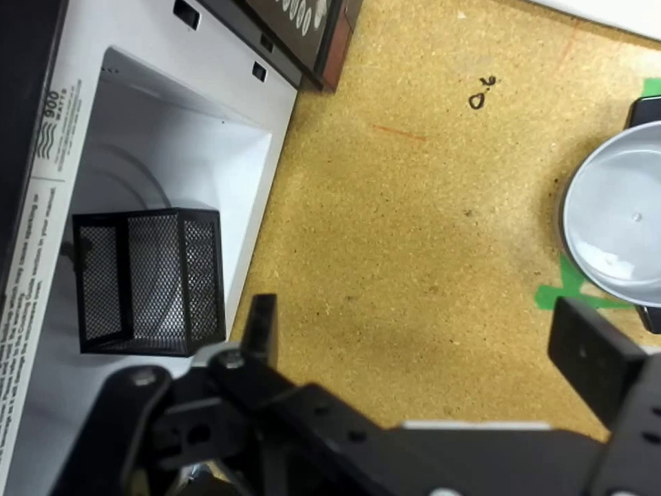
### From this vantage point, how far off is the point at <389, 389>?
Close to 17.5 inches.

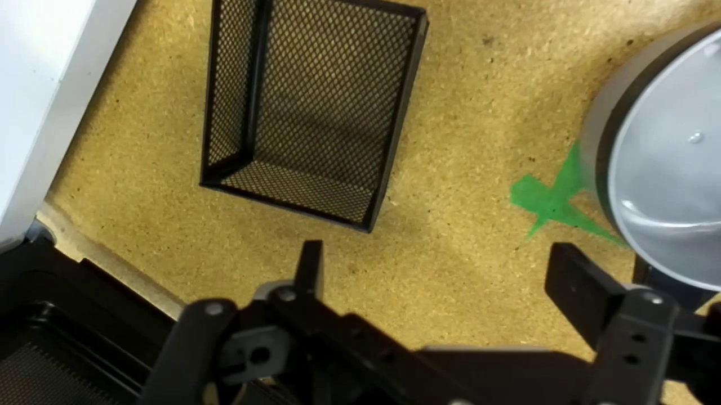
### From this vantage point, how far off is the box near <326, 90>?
Close to 10.0 inches.

